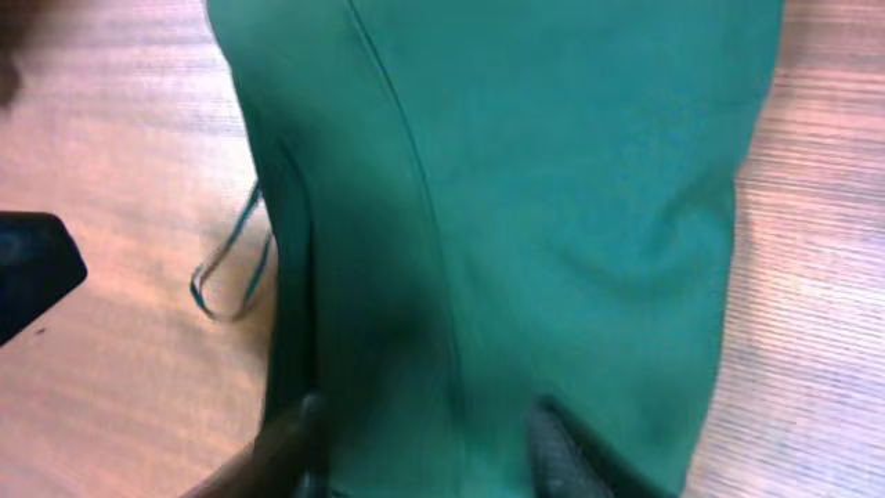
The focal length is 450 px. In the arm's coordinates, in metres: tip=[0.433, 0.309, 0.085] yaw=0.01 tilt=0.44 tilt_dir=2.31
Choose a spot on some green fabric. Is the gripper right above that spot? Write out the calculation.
Green fabric: pixel (499, 140)
Spot straight below the gripper: (503, 315)
Offset right in the image ~ -0.002 m
Offset up in the image ~ 0.067 m
Image right, in the arm's axes = (cos(yaw), sin(yaw)) = (cos(0.01), sin(0.01)) = (1.000, 0.010)
Image up, in the arm's axes = (-sin(yaw), cos(yaw)) = (-0.010, 1.000)
Move = offset right * image right + offset up * image up = -0.002 * (1.000, 0.010) + 0.067 * (-0.010, 1.000) = (-0.003, 0.067) m
Target = tip + move = (0.433, 0.309) + (-0.003, 0.067) = (0.430, 0.376) m
Length of the move = sqrt((-0.003)**2 + 0.067**2) = 0.067 m
Lined up (within 0.02 m)? 0.067 >= 0.02, so no
